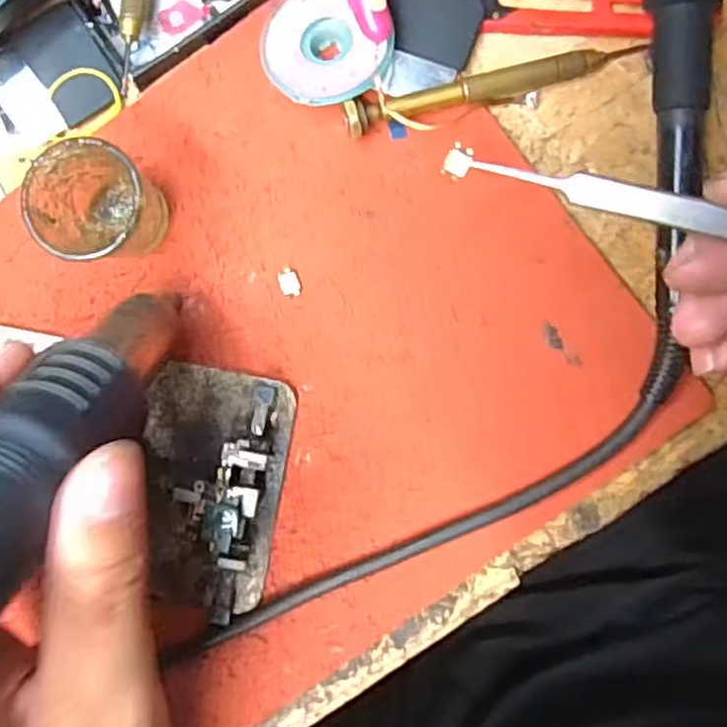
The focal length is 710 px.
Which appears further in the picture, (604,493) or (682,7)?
(604,493)

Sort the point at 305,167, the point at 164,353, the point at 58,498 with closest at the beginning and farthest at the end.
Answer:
1. the point at 58,498
2. the point at 164,353
3. the point at 305,167

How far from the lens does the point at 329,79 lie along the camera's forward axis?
23.1 centimetres

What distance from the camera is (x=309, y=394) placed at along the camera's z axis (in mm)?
254

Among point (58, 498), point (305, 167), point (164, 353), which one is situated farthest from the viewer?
point (305, 167)

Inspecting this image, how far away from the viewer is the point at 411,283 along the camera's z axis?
252 millimetres

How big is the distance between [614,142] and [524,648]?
0.31 metres

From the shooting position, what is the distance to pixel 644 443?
25.7 cm

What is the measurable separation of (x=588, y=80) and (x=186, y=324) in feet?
0.55

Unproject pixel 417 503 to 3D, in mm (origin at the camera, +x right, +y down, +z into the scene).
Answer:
(17, 46, 258)

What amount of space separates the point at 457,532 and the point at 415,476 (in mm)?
24

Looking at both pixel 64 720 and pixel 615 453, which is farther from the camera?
pixel 615 453

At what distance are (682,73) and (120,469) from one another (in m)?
0.21

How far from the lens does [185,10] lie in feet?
0.80

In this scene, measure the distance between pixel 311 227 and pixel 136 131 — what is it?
0.241 ft

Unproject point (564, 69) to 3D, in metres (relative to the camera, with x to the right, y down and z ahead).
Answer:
(0.069, -0.103, 0.243)

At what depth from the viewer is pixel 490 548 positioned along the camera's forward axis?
0.26 meters

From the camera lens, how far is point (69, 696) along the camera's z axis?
0.557 ft

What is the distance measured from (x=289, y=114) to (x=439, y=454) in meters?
0.13

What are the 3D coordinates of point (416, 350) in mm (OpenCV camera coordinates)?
(18, -6, 254)

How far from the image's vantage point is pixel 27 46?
0.23 meters

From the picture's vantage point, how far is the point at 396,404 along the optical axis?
0.26 meters

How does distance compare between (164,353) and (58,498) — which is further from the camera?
(164,353)
